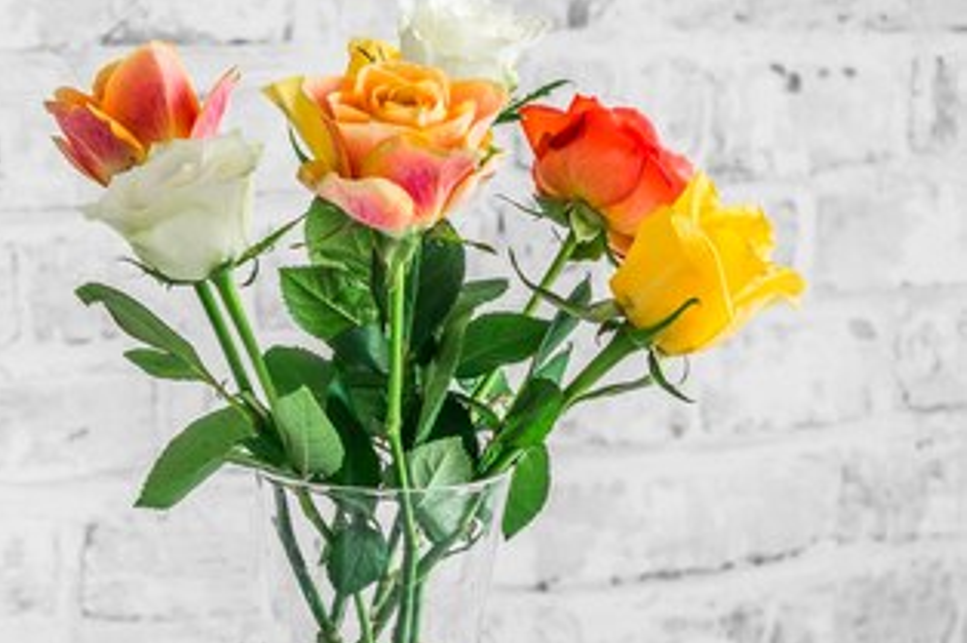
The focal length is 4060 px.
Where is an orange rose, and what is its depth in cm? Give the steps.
Pixel: (392, 136)
Endpoints: (266, 93), (491, 158)
Apparent size = √((491 − 266)² + (158 − 93)²) = 234 px
Real size ≈ 8.1 cm
Distance = focal length × real size / apparent size = 4060 × 8.1 / 234 = 140.5 cm
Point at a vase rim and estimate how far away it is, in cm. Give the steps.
Pixel: (383, 490)
Endpoints: (247, 469), (500, 487)
Apparent size = √((500 − 247)² + (487 − 469)²) = 254 px
Real size ≈ 9.1 cm
Distance = focal length × real size / apparent size = 4060 × 9.1 / 254 = 145.5 cm
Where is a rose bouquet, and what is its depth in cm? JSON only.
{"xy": [389, 469], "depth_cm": 147.5}
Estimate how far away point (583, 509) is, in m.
2.193
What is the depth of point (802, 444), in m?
2.228
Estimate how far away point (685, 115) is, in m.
2.140
